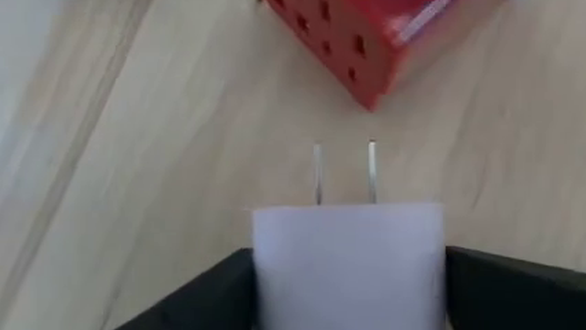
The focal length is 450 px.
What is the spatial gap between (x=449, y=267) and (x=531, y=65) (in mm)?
63

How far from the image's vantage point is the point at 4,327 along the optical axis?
0.406 ft

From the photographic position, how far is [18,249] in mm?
127

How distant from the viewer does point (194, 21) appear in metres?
0.133

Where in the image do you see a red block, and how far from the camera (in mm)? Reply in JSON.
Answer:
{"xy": [354, 8], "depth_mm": 81}

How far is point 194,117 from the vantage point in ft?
0.420

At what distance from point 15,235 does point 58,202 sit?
0.60 inches

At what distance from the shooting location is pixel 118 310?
0.121 metres

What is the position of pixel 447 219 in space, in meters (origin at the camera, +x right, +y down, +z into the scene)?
(0.041, 0.014, 0.117)

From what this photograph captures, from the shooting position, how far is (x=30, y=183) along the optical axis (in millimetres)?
130

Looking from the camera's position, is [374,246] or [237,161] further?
[237,161]

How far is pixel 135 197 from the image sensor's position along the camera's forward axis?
126 millimetres

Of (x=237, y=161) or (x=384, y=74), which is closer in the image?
(x=384, y=74)

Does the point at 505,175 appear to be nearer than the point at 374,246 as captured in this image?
No

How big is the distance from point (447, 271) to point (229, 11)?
0.304ft

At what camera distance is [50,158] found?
0.130 metres

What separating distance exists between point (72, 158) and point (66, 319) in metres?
0.045

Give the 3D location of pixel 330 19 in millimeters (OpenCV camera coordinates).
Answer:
(8, -30, 96)
